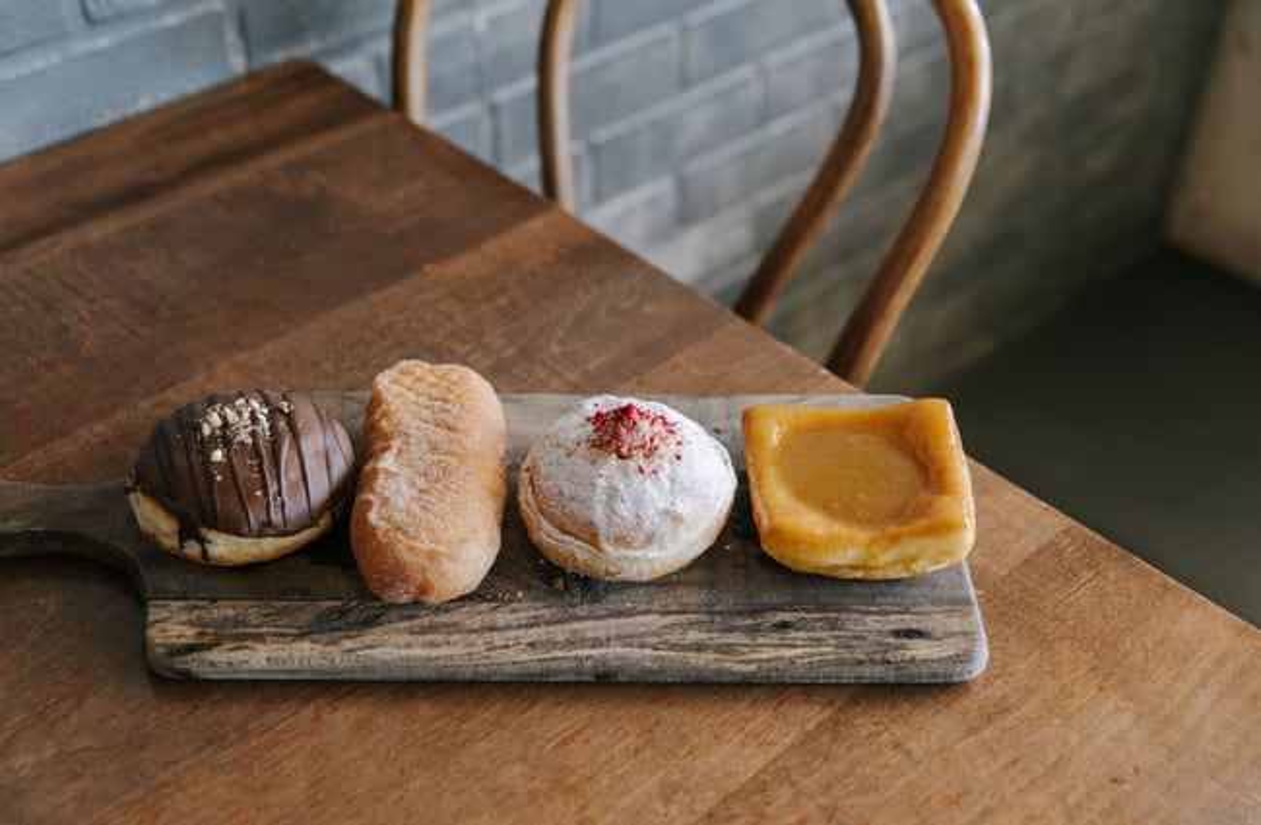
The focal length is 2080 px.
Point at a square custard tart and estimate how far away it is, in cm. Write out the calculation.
Location: (860, 488)
Edges: (749, 470), (972, 505)
Size in the image = √((972 − 749)² + (505 − 470)²) = 226 px
True size ≈ 9.8 cm
Distance = focal length × true size ÷ size in the image = 2080 × 9.8 ÷ 226 = 90.2 cm
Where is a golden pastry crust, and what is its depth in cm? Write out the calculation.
Location: (429, 484)
Edges: (420, 600), (441, 365)
Size in the image = √((441 − 420)² + (600 − 365)²) = 236 px
True size ≈ 10.1 cm
Distance = focal length × true size ÷ size in the image = 2080 × 10.1 ÷ 236 = 89.0 cm
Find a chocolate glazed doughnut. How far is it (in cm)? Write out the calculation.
Location: (241, 476)
Edges: (130, 503), (352, 451)
Size in the image = √((352 − 130)² + (503 − 451)²) = 228 px
True size ≈ 9.6 cm
Distance = focal length × true size ÷ size in the image = 2080 × 9.6 ÷ 228 = 87.6 cm
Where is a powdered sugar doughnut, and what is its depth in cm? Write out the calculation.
Location: (625, 490)
Edges: (518, 494), (734, 484)
Size in the image = √((734 − 518)² + (494 − 484)²) = 216 px
True size ≈ 9.2 cm
Distance = focal length × true size ÷ size in the image = 2080 × 9.2 ÷ 216 = 88.6 cm
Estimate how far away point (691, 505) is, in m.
0.88
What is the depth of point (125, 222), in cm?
112.5
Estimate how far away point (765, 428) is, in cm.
93.2
